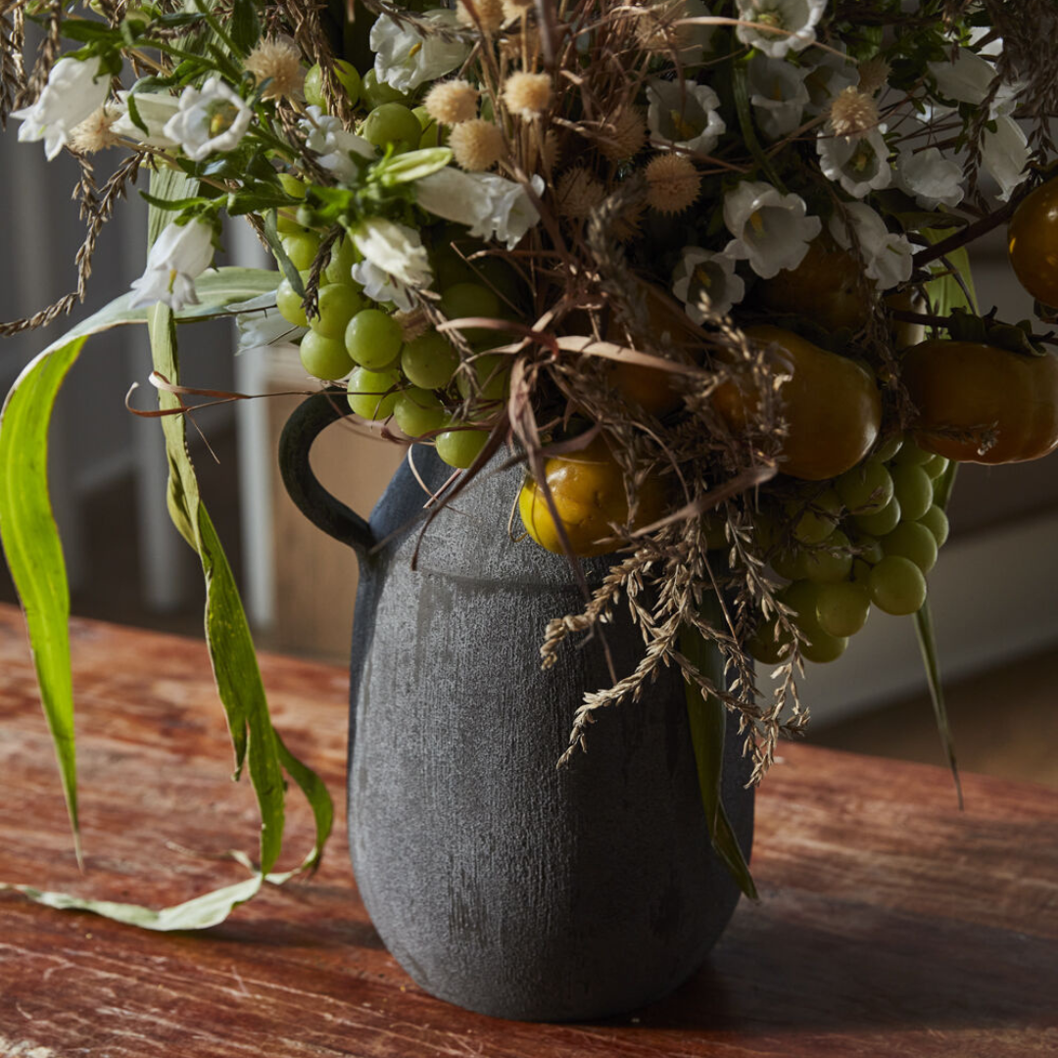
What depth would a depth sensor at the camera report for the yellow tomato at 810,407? Relative to the camera, the yellow tomato at 810,407 sits at a depth of 633 mm.
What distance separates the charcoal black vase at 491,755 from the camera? Relative to the camera, the charcoal black vase at 491,755 sits at a depth of 742 mm.
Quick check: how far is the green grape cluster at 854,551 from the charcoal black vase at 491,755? The vector from the green grape cluster at 854,551 to the charcoal black vase at 491,755 has a length of 162 mm.
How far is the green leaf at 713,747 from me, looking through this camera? From the lens, the green leaf at 713,747 is about 728 mm away.
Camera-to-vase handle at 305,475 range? The picture puts the vase handle at 305,475 at a depth of 779 mm.
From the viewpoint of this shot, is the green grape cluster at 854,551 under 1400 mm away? yes
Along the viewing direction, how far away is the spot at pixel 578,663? Relative to the camera, the spot at pixel 578,663 sits at a depth of 730 mm.
